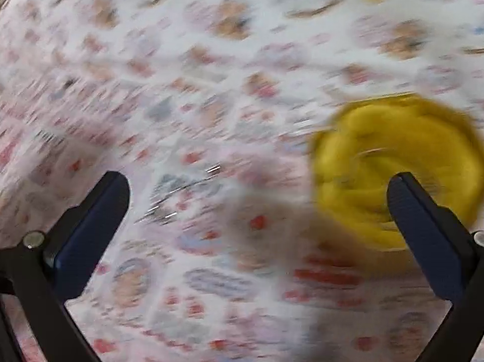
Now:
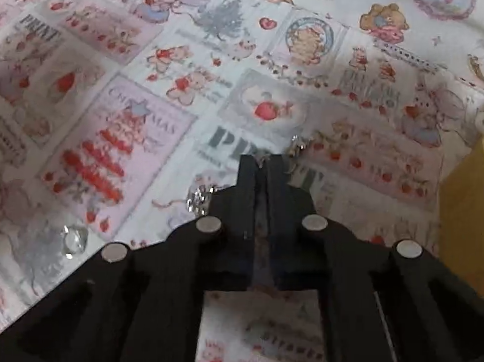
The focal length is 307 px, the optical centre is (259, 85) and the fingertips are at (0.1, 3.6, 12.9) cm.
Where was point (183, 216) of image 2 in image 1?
[149, 224]
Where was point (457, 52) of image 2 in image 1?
[314, 87]
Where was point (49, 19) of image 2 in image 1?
[55, 131]
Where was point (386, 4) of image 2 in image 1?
[253, 74]
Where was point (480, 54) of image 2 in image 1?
[329, 83]
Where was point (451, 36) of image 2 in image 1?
[305, 78]
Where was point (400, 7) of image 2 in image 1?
[264, 72]
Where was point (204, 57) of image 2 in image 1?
[152, 136]
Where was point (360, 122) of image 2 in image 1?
[248, 151]
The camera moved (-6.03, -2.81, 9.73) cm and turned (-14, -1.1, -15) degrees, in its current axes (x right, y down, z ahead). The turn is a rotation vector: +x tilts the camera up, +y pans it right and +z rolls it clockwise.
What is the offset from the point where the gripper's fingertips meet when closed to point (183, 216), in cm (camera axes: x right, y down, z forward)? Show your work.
In image 1: (149, 224)
Lens distortion: large, but it mostly cancels out here
Without the rotation = (149, 224) rotated by (14, 1.1, 15) degrees = (142, 112)
Shift in y = 112 − 216 = -104 px
Pixels from centre = 112 − 85 = 27 px
Depth = (focal length × move down − pixels from centre × move ahead) ÷ shift = (307 × (-2.81) − 27 × 9.73) ÷ (-104) = (-862.67 − 262.71) ÷ (-104) = -1125.38 ÷ (-104) = 10.8 cm
Right of the camera ≈ -3.0 cm
Down from the camera ≈ 5.1 cm
From the fingertips = (right, down, depth) − fingertips = (-3.0, 5.1, 10.8) − (0.1, 3.6, 12.9) = (-3.1, 1.5, -2.1) cm
Is that point where the fingertips would close? maybe
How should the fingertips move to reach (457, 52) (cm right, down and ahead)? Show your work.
In image 1: (314, 87)
Lens distortion: too large to triangulate
Depth by eye ≈ 15.5 cm
Right of the camera ≈ 11.9 cm
Down from the camera ≈ -2.0 cm
From the fingertips = (right, down, depth) − fingertips = (11.9, -2.0, 15.5) − (0.1, 3.6, 12.9) = (11.8, -5.6, 2.6) cm
Is that point where the fingertips would close? no
